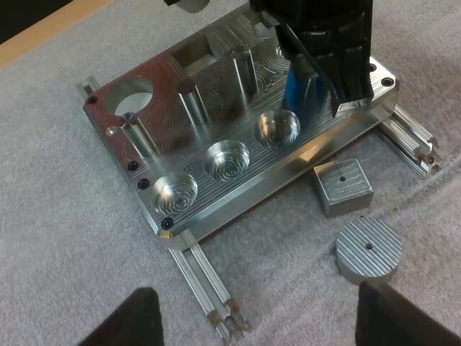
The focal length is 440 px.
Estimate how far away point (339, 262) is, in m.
0.35
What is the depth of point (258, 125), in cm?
38.5
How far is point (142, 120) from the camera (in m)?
0.41
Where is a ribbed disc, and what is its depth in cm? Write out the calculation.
Position in the image: (369, 246)
Edge pixels: (337, 252), (401, 249)
Apparent size = √((401 − 337)² + (252 − 249)²) = 64 px
Actual size ≈ 4.8 cm
Depth = focal length × actual size / apparent size = 440 × 4.8 / 64 = 33.0 cm
